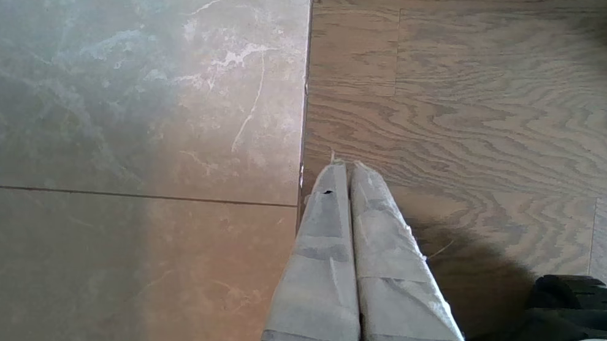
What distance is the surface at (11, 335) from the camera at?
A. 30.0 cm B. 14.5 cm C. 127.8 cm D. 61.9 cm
D
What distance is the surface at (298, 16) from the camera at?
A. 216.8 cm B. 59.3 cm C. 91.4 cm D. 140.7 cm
B
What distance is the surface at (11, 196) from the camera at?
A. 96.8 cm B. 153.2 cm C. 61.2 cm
C
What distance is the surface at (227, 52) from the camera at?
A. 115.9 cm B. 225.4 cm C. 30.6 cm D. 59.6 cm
D
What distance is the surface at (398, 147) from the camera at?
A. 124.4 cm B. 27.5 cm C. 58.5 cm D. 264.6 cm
C
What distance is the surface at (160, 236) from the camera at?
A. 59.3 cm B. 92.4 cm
A
